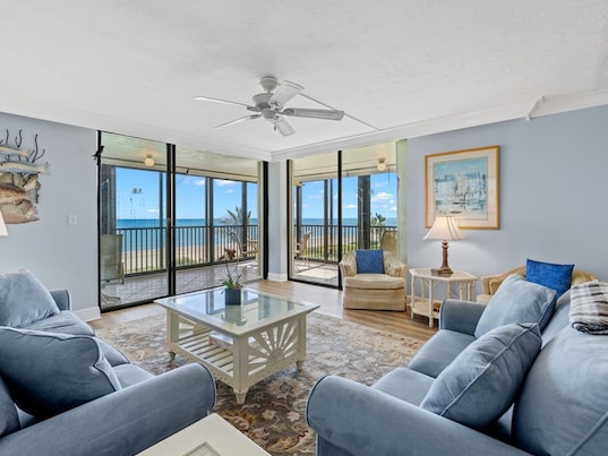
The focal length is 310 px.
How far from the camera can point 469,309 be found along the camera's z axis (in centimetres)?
221

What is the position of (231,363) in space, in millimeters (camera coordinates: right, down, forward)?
(-524, 972, 2181)

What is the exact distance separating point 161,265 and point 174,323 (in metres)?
2.48

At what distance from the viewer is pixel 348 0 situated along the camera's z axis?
1784mm

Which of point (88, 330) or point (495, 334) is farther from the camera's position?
point (88, 330)

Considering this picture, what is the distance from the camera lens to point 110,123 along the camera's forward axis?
3636mm

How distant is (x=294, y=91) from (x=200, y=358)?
83.2 inches

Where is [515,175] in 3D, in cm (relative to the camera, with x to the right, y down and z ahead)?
(236, -58, 370)

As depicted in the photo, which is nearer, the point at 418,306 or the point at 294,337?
the point at 294,337

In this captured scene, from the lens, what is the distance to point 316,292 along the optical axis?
512 cm

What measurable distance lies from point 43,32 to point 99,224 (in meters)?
2.36

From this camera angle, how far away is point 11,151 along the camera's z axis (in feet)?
9.85

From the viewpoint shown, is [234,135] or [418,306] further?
[234,135]

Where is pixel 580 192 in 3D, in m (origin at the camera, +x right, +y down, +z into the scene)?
(2.77, -0.35, 3.37)

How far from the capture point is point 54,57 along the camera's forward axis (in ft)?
7.26

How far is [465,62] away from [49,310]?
12.1ft

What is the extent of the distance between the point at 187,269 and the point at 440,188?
16.2 feet

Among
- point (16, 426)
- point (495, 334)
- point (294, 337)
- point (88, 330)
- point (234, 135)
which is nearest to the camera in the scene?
point (16, 426)

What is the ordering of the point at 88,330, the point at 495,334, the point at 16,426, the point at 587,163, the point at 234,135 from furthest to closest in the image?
the point at 234,135 > the point at 587,163 > the point at 88,330 > the point at 495,334 > the point at 16,426

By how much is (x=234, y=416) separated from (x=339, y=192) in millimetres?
4125

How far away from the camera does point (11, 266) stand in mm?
3025

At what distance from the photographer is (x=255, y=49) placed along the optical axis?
2.23 metres

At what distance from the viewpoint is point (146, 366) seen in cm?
238
